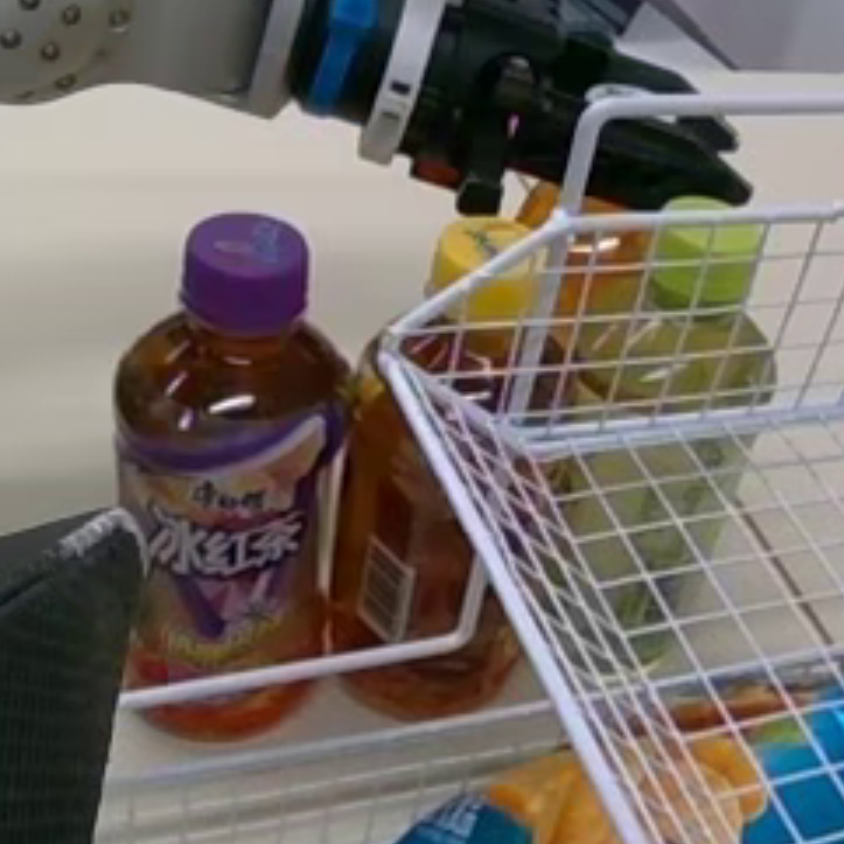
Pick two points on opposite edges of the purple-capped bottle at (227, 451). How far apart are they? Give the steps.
Real size ~ 5.2 cm
Edge pixels: (117, 451), (337, 451)
Apparent size = 337 - 117 = 220 px
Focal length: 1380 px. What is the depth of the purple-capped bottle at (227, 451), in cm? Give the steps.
Distance = focal length * real size / apparent size = 1380 * 5.2 / 220 = 32.6 cm
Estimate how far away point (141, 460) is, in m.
0.324
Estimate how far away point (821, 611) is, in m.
0.459
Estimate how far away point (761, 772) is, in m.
0.282
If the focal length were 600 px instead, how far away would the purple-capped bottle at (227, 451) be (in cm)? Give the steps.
Distance = focal length * real size / apparent size = 600 * 5.2 / 220 = 14.2 cm
